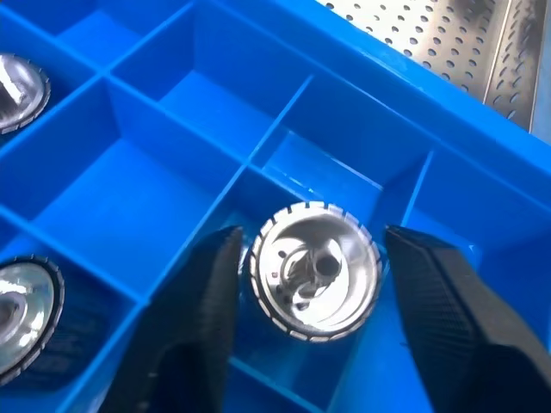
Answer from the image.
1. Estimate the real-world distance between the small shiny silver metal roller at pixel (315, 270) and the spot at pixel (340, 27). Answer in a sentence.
The direct distance between the small shiny silver metal roller at pixel (315, 270) and the spot at pixel (340, 27) works out to 100 mm.
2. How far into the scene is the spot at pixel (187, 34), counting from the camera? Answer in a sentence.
As far as I can tell, the spot at pixel (187, 34) is 161 mm from the camera.
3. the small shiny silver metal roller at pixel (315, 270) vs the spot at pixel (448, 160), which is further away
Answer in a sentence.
Out of the small shiny silver metal roller at pixel (315, 270) and the spot at pixel (448, 160), the one further from the camera is the spot at pixel (448, 160).
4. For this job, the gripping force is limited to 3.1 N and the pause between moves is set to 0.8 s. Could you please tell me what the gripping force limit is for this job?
The gripping force is limited to 3.1 N.
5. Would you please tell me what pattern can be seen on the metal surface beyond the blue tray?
It has a pattern of many small holes.
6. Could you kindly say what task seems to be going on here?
The gripper seems to be picking up a round metal part from a divided tray or placing it there.
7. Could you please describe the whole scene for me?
A bright blue plastic tray divided into compartments holds a few shiny, round metal parts with notched rims. Two dark gripper fingers are positioned on either side of one of the parts. A metal surface with holes in it is visible beyond the tray.
